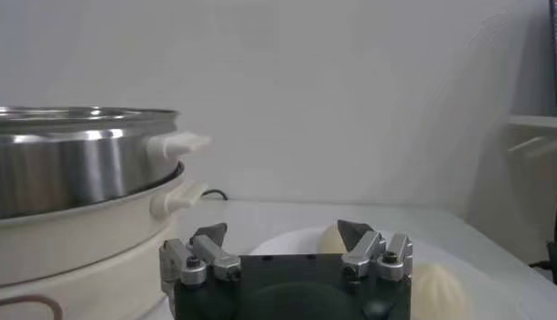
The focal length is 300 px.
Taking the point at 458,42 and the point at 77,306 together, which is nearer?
the point at 77,306

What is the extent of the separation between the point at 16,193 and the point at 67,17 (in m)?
0.586

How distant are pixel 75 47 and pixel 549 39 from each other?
1.006 meters

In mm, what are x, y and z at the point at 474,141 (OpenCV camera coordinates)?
(438, -42, 673)

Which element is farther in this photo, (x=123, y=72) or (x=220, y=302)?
(x=123, y=72)

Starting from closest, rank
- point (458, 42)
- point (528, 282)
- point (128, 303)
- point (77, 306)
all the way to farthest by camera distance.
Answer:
1. point (77, 306)
2. point (128, 303)
3. point (528, 282)
4. point (458, 42)

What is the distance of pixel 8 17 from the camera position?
635 mm

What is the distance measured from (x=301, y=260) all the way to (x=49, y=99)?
764 mm

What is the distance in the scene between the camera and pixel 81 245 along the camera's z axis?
0.810ft

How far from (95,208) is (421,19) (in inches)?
26.47

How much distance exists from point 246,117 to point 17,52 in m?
0.521

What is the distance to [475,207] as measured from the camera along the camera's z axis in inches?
27.72

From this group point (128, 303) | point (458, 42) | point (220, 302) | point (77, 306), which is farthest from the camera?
point (458, 42)

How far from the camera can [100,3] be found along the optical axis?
62.4 centimetres

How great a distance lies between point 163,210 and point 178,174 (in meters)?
0.061

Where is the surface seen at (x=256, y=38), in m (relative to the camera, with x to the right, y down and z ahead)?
(-0.046, -0.254, 0.634)

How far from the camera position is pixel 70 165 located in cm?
23.5

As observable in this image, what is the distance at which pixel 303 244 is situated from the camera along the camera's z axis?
0.482 m

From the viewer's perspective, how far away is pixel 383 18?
2.045 feet

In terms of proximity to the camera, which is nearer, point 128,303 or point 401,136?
point 128,303

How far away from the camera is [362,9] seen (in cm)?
62.0

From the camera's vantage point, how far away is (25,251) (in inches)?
8.81

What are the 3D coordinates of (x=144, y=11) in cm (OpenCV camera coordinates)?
(-28.2, -31.1, 62.6)
